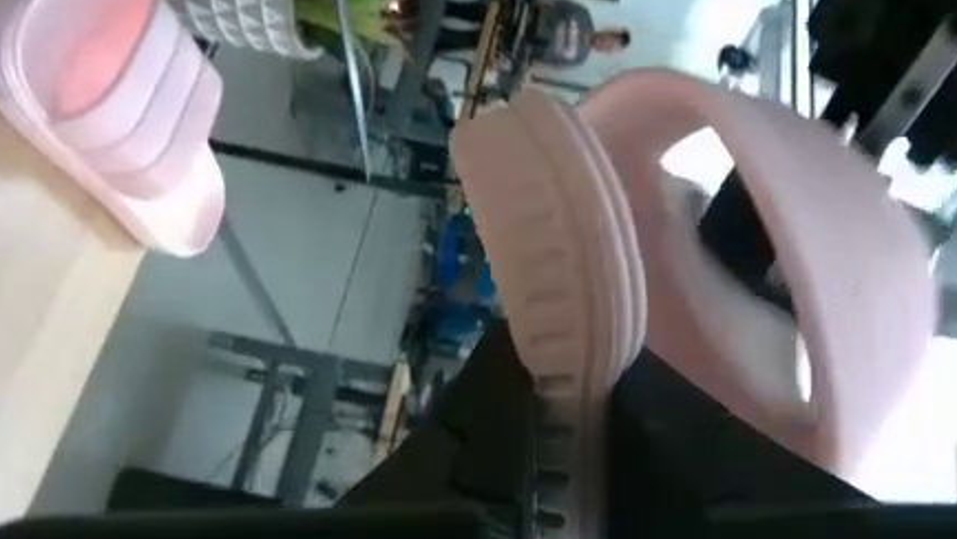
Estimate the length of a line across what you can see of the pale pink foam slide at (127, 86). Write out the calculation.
True span ≈ 9.4 cm
Endpoints: (57, 164), (182, 26)
Span in the image = sqrt((182 - 57)^2 + (164 - 26)^2) = 186 px
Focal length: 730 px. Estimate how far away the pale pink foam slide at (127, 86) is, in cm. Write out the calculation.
Depth = focal length * true span / span in the image = 730 * 9.4 / 186 = 36.9 cm
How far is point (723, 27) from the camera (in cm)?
555.9
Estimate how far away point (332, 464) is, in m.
3.154
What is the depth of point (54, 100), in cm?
33.0
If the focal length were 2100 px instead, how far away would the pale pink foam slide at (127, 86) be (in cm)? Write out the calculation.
Depth = focal length * true span / span in the image = 2100 * 9.4 / 186 = 106.1 cm
